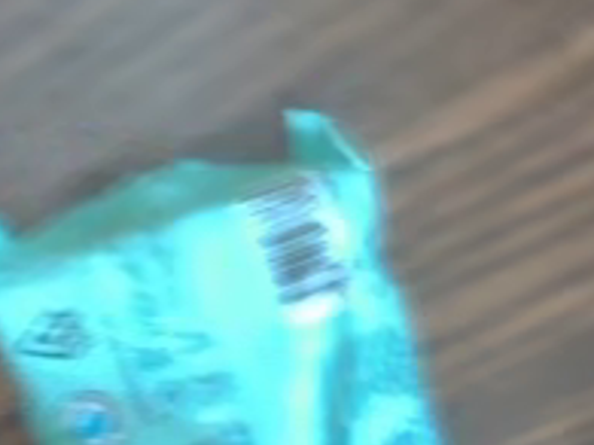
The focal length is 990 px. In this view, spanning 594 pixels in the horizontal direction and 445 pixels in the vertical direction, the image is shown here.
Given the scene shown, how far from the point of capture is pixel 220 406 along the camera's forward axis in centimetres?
18.3

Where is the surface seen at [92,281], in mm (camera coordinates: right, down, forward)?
(-38, 11, 179)

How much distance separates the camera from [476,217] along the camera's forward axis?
0.699 feet

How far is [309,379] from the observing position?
0.609 ft

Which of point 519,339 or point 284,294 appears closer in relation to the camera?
point 284,294

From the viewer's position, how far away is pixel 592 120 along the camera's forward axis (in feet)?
0.71

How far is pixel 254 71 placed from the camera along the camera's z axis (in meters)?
0.21

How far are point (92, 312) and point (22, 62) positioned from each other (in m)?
0.06

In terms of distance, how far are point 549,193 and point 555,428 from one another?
0.05 metres

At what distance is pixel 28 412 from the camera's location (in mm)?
181

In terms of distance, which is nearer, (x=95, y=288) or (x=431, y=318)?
(x=95, y=288)

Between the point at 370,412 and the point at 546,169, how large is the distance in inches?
2.64

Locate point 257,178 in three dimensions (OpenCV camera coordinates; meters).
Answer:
(-0.008, -0.008, 0.190)

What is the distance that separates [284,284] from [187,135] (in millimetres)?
40

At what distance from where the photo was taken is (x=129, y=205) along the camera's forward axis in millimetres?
190

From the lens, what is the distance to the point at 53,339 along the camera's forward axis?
0.583ft

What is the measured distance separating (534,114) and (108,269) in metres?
0.10

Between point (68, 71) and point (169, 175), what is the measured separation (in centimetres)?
3.0

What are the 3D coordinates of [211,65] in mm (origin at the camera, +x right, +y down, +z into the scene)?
(-18, -32, 205)

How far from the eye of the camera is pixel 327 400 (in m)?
0.19

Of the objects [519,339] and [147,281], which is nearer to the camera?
[147,281]
